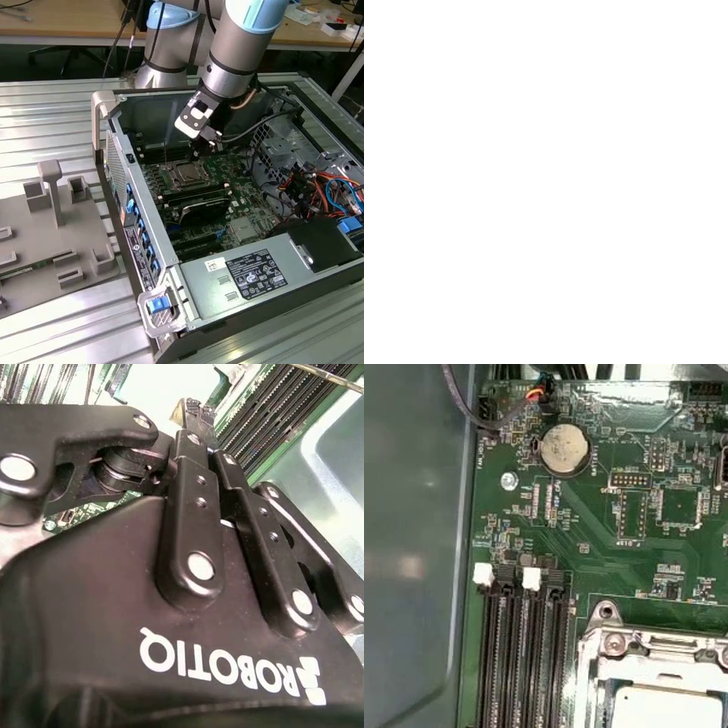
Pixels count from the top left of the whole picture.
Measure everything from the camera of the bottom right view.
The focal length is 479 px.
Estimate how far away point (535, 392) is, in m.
0.183
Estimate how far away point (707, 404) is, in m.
0.190
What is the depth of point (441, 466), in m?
0.184
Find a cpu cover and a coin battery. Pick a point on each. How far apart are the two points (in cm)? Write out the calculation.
Cpu cover: pixel (670, 717), depth ≈ 18.7 cm
Coin battery: pixel (562, 449), depth ≈ 19.6 cm
Gap in the image plane ≈ 11.5 cm
Depth gap = 19.6 - 18.7 = 0.9 cm
Total distance = √(gap in the image plane² + depth gap²) = √(11.5² + 0.9²) = 11.5 cm
